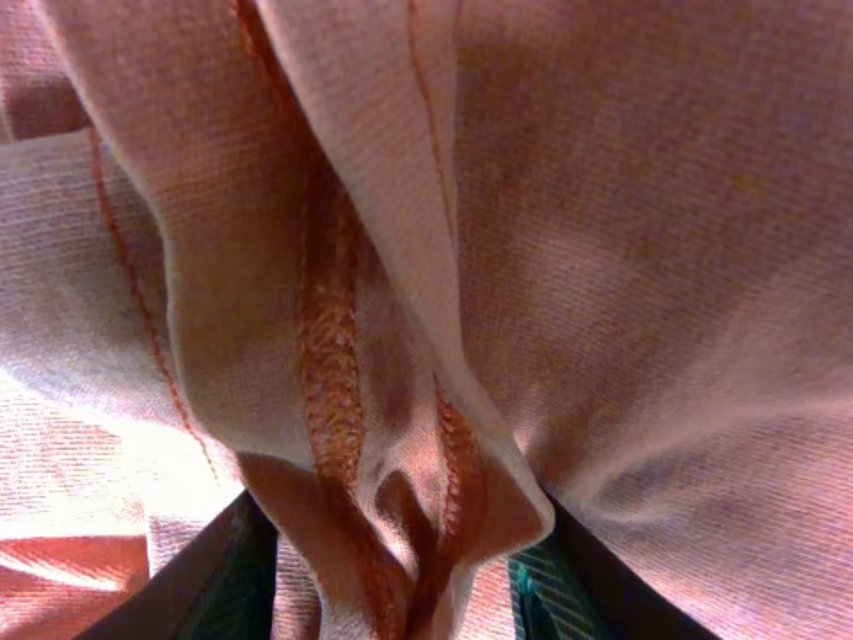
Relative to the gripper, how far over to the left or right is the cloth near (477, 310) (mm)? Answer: 12 right
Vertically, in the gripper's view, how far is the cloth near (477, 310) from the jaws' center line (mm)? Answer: 41 up
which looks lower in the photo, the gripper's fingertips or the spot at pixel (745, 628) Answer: the spot at pixel (745, 628)
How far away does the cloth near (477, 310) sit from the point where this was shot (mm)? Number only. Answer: 75
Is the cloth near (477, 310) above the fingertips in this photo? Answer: yes
